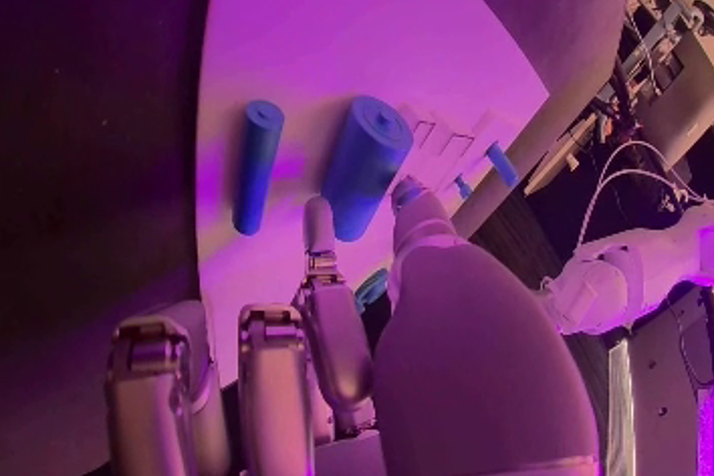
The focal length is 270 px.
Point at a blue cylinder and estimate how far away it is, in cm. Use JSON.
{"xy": [263, 122], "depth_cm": 8.2}
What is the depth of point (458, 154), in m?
0.197
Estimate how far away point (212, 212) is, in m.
0.111
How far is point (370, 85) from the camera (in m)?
0.118
